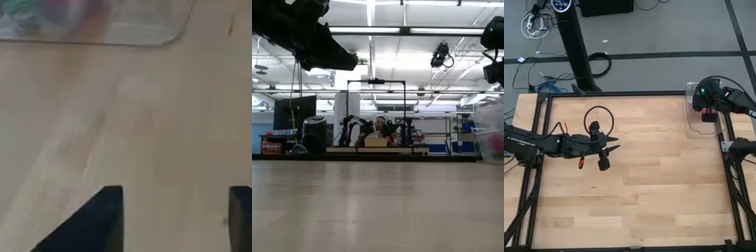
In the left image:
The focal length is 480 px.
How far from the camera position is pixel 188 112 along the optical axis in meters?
0.402

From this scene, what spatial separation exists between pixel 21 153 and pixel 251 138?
0.188 m

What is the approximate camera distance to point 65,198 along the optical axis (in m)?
0.354

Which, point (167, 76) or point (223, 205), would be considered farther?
point (167, 76)

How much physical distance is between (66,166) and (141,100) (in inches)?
3.69

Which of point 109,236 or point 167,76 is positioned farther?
point 167,76

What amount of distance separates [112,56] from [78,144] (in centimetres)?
12.5

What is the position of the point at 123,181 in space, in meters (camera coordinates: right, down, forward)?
(-0.002, 0.041, 0.357)

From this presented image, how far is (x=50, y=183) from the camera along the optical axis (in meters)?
0.366

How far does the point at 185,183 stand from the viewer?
34.5 cm

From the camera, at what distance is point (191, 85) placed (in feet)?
1.409

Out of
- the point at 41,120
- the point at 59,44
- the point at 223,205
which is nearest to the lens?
the point at 223,205

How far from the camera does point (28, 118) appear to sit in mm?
431

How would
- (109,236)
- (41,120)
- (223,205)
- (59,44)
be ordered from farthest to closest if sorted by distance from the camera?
(59,44), (41,120), (223,205), (109,236)

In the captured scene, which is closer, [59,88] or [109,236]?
[109,236]

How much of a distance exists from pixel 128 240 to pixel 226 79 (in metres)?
0.184

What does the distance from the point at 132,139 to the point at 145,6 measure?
21.4cm

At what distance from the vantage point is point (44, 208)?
350mm

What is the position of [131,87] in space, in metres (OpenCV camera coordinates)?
(0.005, -0.036, 0.441)

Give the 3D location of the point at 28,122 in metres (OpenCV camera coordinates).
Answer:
(-0.087, -0.003, 0.426)

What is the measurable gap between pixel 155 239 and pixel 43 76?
22.8 centimetres

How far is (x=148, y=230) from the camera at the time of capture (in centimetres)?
32.1

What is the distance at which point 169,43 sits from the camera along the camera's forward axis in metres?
0.486
